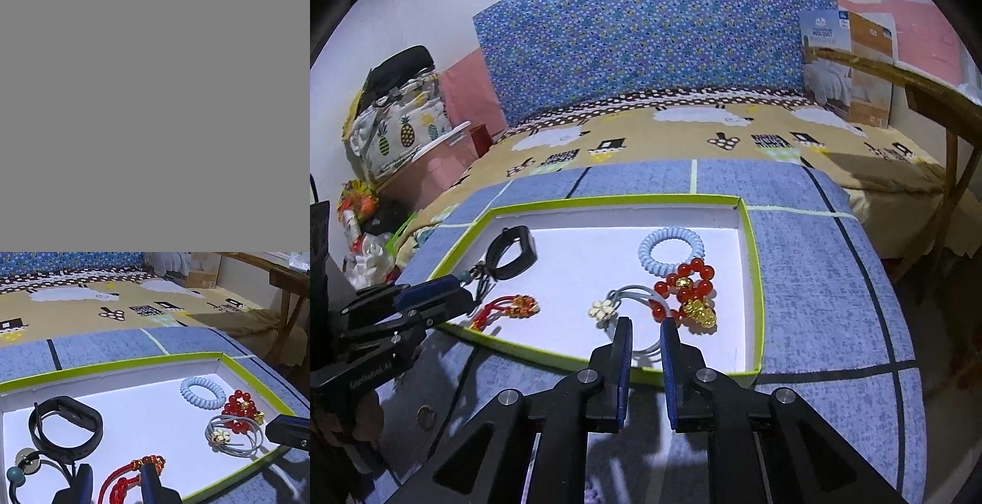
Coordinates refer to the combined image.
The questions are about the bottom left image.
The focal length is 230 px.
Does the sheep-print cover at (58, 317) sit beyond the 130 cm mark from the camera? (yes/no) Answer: no
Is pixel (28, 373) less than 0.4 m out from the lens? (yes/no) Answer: yes
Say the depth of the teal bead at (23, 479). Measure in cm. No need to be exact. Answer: From the viewpoint of this photo, the teal bead at (23, 479) is 13 cm away.
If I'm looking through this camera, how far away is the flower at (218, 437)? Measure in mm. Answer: The camera sees the flower at (218, 437) at a depth of 194 mm.
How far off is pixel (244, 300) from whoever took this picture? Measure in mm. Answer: Seen from the camera, pixel (244, 300) lies at a depth of 1230 mm.
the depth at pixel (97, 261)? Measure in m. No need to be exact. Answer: Along the camera's viewing axis, pixel (97, 261) is 1.26 m out.
